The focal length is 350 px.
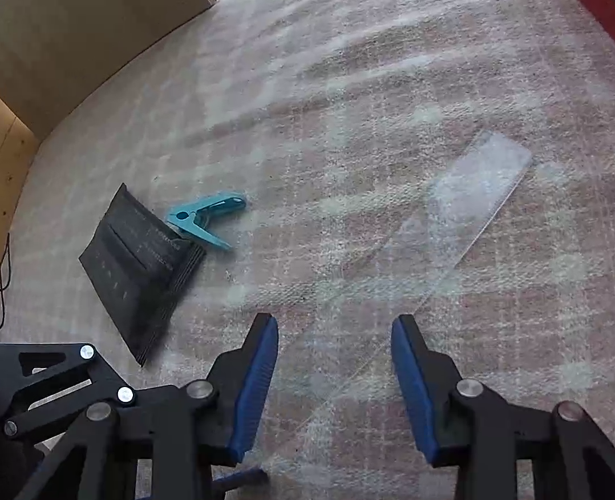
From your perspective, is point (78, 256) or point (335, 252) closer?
point (335, 252)

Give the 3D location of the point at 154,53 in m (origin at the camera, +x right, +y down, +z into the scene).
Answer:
(-0.199, -0.244, 0.364)

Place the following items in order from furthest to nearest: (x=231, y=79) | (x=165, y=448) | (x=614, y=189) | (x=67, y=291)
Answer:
1. (x=67, y=291)
2. (x=231, y=79)
3. (x=614, y=189)
4. (x=165, y=448)

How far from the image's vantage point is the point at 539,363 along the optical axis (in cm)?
9.7

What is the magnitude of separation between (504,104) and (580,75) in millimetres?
46

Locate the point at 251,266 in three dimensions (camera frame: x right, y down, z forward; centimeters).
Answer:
(-2.7, 0.8, 17.1)

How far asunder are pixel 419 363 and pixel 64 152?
567 millimetres

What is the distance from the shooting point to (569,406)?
0.202 ft

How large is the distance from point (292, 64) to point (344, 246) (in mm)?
138

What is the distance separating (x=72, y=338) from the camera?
252 millimetres

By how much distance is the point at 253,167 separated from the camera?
0.193 meters

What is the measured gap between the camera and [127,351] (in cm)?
20.4

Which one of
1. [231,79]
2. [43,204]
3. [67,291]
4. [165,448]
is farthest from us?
[43,204]

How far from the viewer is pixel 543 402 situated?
9.2cm

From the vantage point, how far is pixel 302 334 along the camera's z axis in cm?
14.7

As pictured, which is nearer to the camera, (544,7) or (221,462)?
(221,462)

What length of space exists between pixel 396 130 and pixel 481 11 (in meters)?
0.101

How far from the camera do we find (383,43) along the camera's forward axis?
17.7 centimetres

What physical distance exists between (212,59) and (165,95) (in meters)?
0.059

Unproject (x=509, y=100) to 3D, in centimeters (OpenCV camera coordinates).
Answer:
(9.1, -6.8, 13.0)

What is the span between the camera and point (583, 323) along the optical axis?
0.303ft

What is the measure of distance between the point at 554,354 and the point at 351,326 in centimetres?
7.9

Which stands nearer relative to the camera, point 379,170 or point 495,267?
point 495,267
